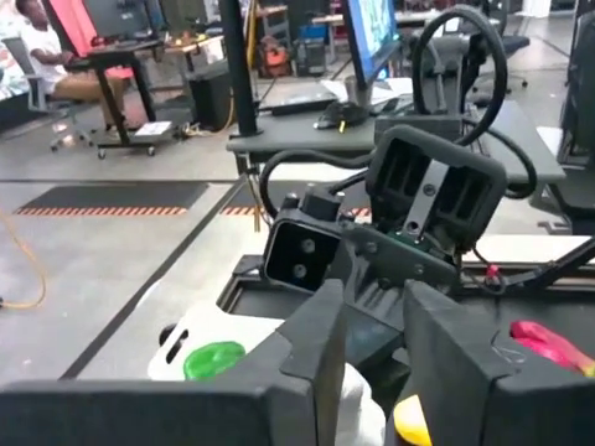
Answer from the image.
what's the real distance the spot at <177, 43> to the spot at <145, 108>
Use a full sentence.

The spot at <177, 43> and the spot at <145, 108> are 81 cm apart.

how far away is the spot at <430, 236> from the camera in this shot
Use a full sentence.

Looking through the camera, the spot at <430, 236> is about 20 cm away.

What depth would a depth sensor at the camera report for the spot at <159, 52>? Use a full sentence.

The camera is separated from the spot at <159, 52> by 466 cm.

Is the spot at <145, 108> or the spot at <149, 202> the nearer one? Use a full sentence.

Looking at the spot at <145, 108> and the spot at <149, 202>, what sits nearer the lens is the spot at <149, 202>.

Given the spot at <299, 240> and the spot at <253, 166>, return the one farther from the camera. Use a full sentence.

As for the spot at <299, 240> and the spot at <253, 166>, the farther away is the spot at <253, 166>.

What's the depth of the spot at <177, 43> in this frame? Use a full sentence.

The distance between the lens and the spot at <177, 43> is 467 cm.

